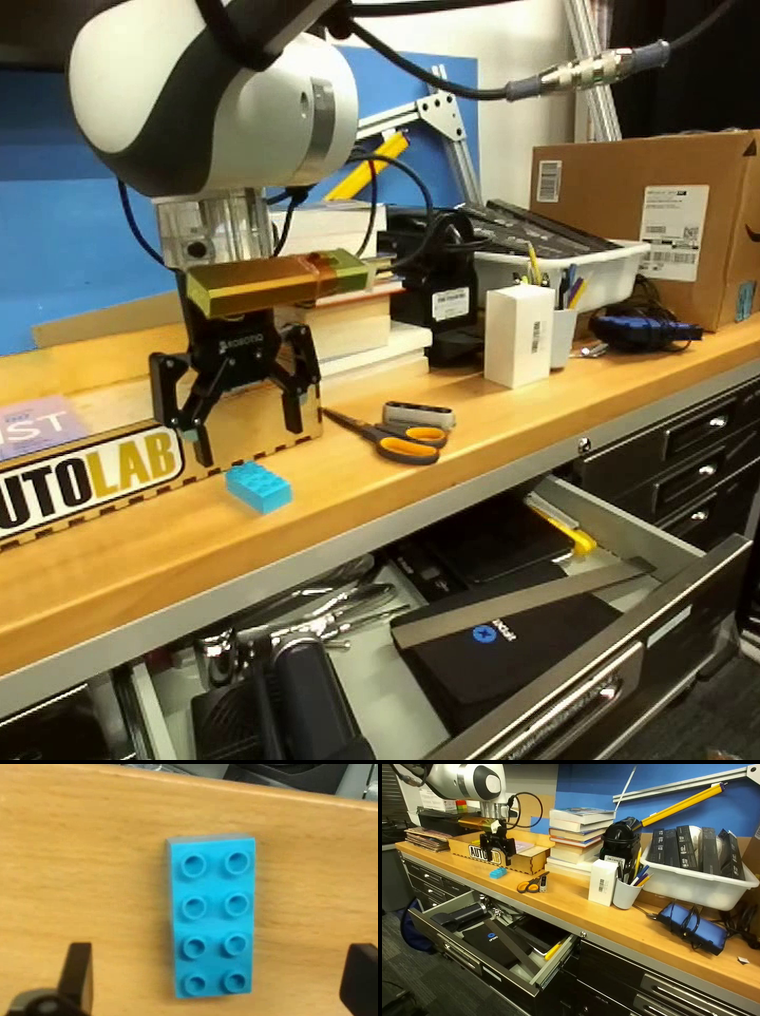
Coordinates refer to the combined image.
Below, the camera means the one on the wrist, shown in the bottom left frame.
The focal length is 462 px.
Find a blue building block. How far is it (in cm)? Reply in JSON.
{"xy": [213, 915], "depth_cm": 20.8}
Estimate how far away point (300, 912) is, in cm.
22.4
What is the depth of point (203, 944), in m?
0.212
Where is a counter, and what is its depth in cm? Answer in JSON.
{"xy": [14, 868], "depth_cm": 21.7}
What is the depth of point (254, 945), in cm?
23.0
